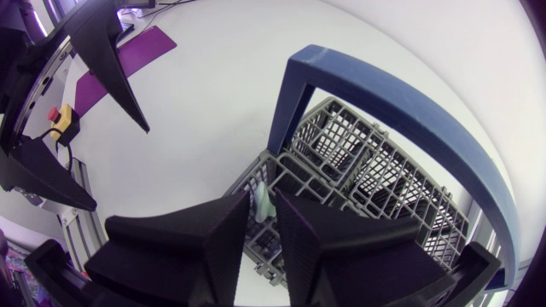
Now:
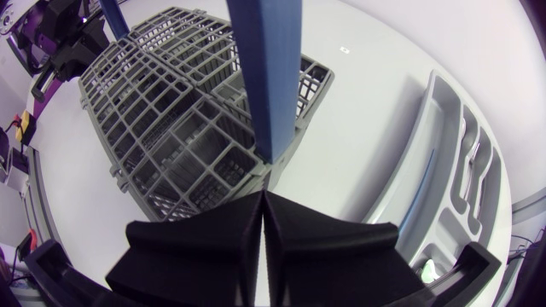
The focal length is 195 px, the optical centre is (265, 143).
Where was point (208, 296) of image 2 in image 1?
on the gripper
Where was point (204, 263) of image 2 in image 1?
on the gripper
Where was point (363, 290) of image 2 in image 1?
on the gripper
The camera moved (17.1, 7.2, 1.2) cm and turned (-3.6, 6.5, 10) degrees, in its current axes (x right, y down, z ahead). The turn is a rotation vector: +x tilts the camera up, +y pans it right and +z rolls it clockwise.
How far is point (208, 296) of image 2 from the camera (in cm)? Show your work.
Match in image 1: it moves with the camera, so can't triangulate
Estimated depth ≈ 2.9 cm
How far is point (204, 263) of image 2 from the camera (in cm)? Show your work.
Match in image 1: it moves with the camera, so can't triangulate
Estimated depth ≈ 3.8 cm
